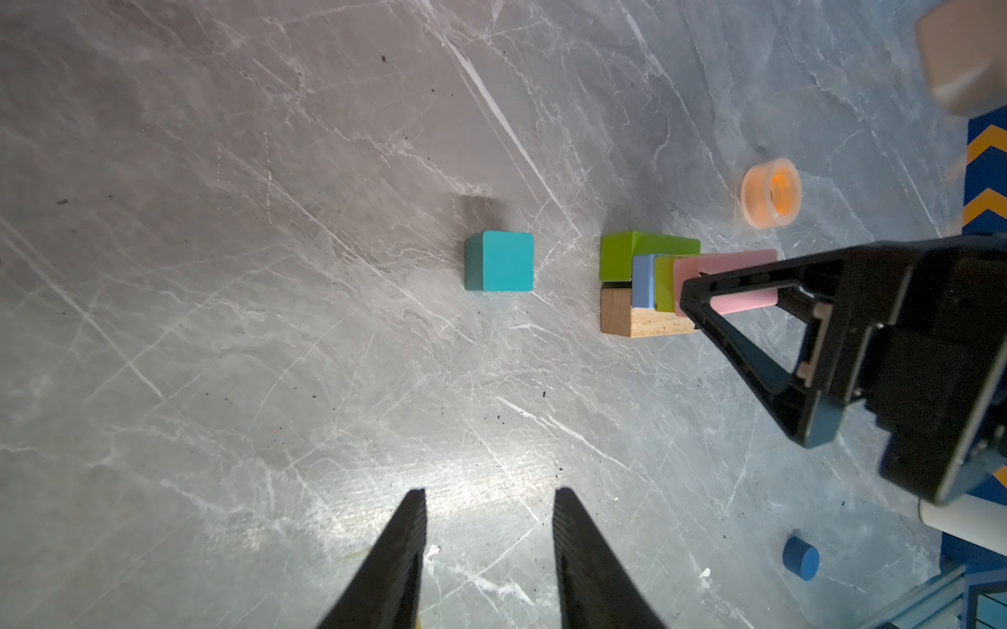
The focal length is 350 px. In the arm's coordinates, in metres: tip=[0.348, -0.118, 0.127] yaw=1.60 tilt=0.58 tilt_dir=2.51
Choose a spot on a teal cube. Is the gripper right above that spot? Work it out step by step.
Teal cube: pixel (498, 252)
Where the gripper would land: (411, 401)
Error right in the picture ~ 0.039 m
Error up in the picture ~ 0.077 m
Picture right, in the arm's axes = (cos(yaw), sin(yaw)) = (cos(1.60), sin(1.60)) = (-0.029, 1.000)
Picture up, in the arm's axes = (-sin(yaw), cos(yaw)) = (-1.000, -0.029)
Move = error right * picture right + error up * picture up = 0.039 * (-0.029, 1.000) + 0.077 * (-1.000, -0.029) = (-0.078, 0.037) m
Target = tip + move = (0.348, -0.118) + (-0.078, 0.037) = (0.270, -0.081) m
Distance to move = sqrt((-0.078)**2 + 0.037**2) = 0.086 m
Lined up (within 0.02 m)? 0.086 >= 0.02, so no
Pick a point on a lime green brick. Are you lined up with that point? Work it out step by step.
Lime green brick: pixel (624, 245)
Where the gripper would land: (411, 401)
Error right in the picture ~ 0.130 m
Error up in the picture ~ 0.086 m
Picture right, in the arm's axes = (cos(yaw), sin(yaw)) = (cos(1.60), sin(1.60)) = (-0.029, 1.000)
Picture up, in the arm's axes = (-sin(yaw), cos(yaw)) = (-1.000, -0.029)
Move = error right * picture right + error up * picture up = 0.130 * (-0.029, 1.000) + 0.086 * (-1.000, -0.029) = (-0.090, 0.128) m
Target = tip + move = (0.348, -0.118) + (-0.090, 0.128) = (0.258, 0.010) m
Distance to move = sqrt((-0.090)**2 + 0.128**2) = 0.156 m
Lined up (within 0.02 m)? 0.156 >= 0.02, so no
